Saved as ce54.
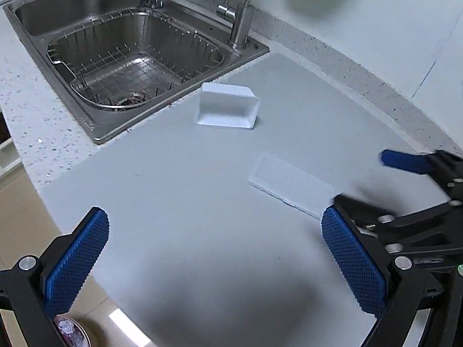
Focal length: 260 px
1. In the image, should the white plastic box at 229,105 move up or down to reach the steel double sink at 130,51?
up
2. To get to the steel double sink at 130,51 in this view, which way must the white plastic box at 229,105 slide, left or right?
left
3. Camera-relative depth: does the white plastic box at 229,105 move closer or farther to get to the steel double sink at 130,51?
farther
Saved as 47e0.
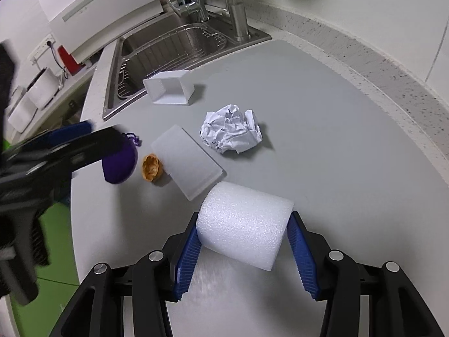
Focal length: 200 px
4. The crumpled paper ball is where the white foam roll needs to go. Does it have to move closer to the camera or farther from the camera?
farther
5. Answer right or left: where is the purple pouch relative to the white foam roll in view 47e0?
left
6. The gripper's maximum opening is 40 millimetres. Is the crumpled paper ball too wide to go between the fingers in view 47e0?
Yep.
